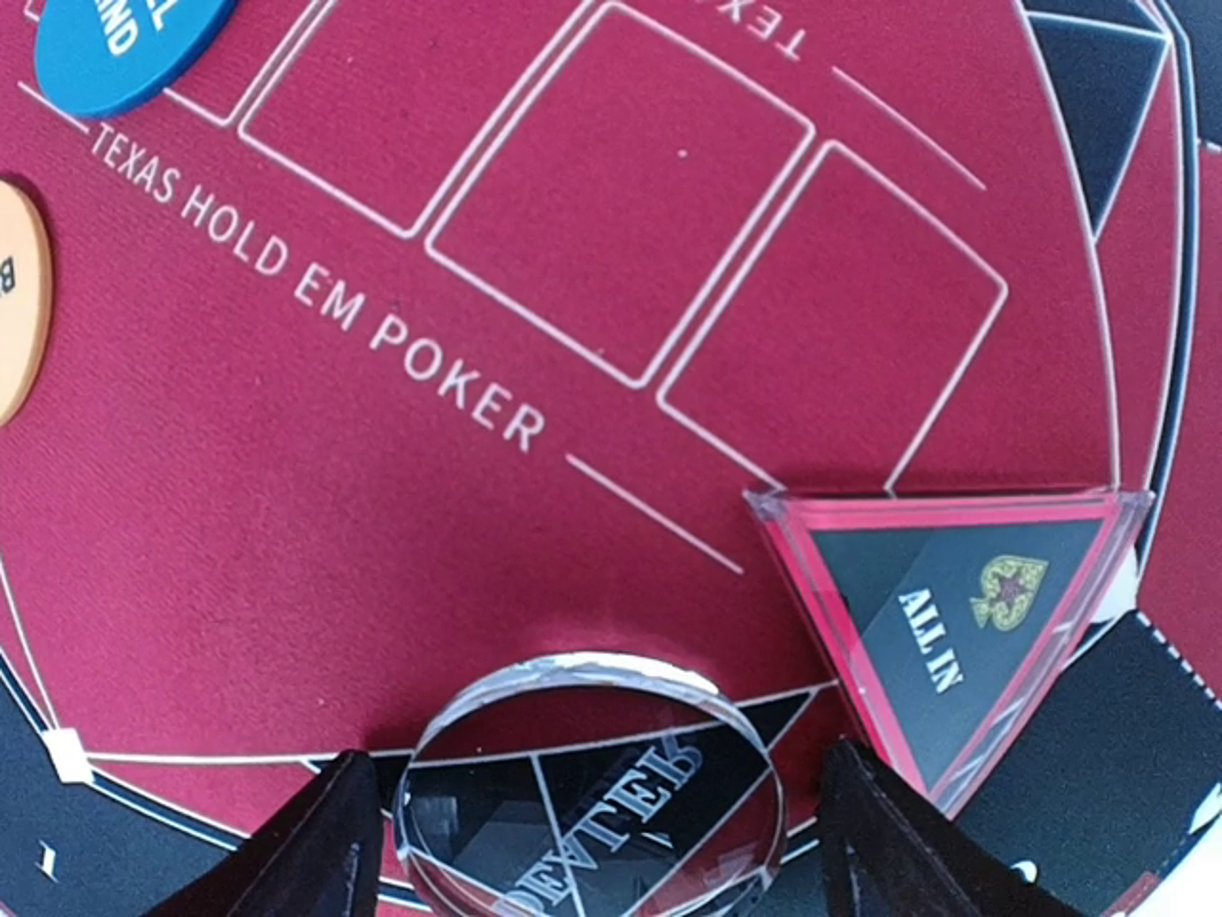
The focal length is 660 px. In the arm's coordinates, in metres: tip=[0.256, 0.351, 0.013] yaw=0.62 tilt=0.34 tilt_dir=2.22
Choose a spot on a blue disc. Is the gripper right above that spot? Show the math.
Blue disc: at (107, 56)
Going straight down, the gripper lands at: (602, 787)
Gap right in the picture ≈ -0.082 m
Gap up in the picture ≈ 0.121 m
Picture right, in the arm's axes = (cos(yaw), sin(yaw)) = (cos(0.62), sin(0.62)) = (0.814, 0.581)
Picture up, in the arm's axes = (-sin(yaw), cos(yaw)) = (-0.581, 0.814)
Move = gap right × picture right + gap up × picture up = -0.082 × (0.814, 0.581) + 0.121 × (-0.581, 0.814) = (-0.137, 0.051) m
Goal = tip + move = (0.256, 0.351) + (-0.137, 0.051) = (0.119, 0.402) m
Distance to move = √((-0.137)² + 0.051²) = 0.146 m
Lined up (within 0.02 m)? 0.146 ≥ 0.02, so no
